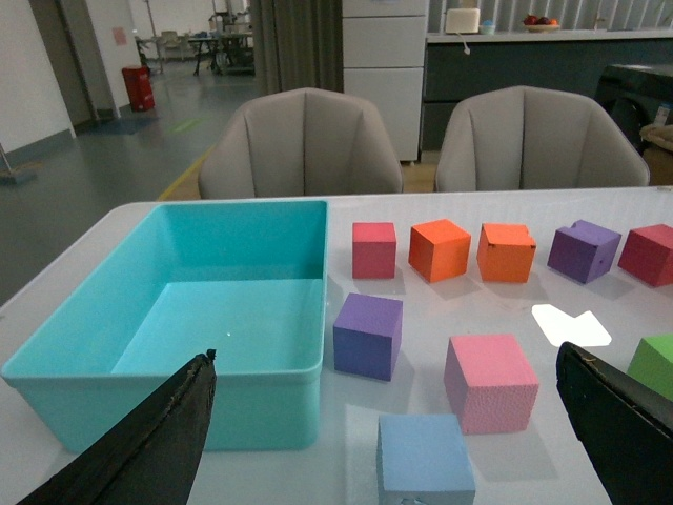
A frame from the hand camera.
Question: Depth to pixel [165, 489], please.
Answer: 7.7 cm

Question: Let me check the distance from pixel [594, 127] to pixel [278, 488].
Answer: 102.8 cm

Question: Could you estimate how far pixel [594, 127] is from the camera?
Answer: 96.6 cm

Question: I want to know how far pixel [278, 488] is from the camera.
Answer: 33.6 cm

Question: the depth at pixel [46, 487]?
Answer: 6.2 cm

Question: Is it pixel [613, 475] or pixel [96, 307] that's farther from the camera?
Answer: pixel [96, 307]

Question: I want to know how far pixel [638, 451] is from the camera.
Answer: 7.6 cm

